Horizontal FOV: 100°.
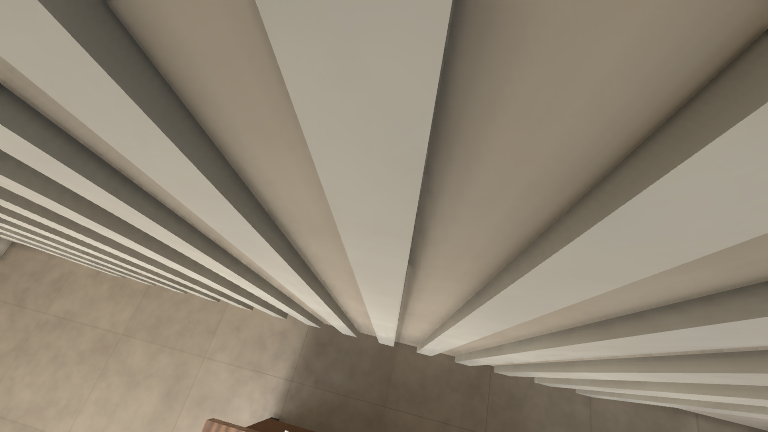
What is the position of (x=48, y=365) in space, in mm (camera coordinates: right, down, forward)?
(-2160, 963, 2100)

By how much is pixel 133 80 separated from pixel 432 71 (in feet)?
0.645

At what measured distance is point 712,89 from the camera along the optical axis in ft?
0.466

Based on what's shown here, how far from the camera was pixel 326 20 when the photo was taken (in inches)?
5.06

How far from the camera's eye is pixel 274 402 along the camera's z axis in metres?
1.991

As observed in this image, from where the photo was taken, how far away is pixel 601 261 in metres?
0.259

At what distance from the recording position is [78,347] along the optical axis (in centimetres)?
214.4

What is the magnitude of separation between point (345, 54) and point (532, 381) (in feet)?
7.766

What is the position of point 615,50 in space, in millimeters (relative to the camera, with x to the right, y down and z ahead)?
(101, -72, 142)

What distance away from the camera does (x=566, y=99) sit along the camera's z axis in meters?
0.170

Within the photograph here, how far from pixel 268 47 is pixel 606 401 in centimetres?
257.5

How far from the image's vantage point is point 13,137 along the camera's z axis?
319 mm

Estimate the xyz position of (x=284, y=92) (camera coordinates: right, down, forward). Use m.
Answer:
(-0.066, -0.082, 0.215)

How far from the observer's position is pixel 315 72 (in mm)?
154

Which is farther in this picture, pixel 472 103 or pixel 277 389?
pixel 277 389

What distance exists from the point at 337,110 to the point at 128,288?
284.0cm

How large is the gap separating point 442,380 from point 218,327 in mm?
1507

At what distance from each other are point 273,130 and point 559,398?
2.380m

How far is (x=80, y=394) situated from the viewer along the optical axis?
202.6cm

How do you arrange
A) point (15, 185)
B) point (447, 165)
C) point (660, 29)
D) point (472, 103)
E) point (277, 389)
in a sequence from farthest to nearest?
1. point (277, 389)
2. point (15, 185)
3. point (447, 165)
4. point (472, 103)
5. point (660, 29)

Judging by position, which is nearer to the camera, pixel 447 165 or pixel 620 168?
pixel 620 168

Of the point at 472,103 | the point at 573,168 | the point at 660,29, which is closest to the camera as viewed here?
the point at 660,29

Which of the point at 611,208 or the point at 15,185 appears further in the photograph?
the point at 15,185
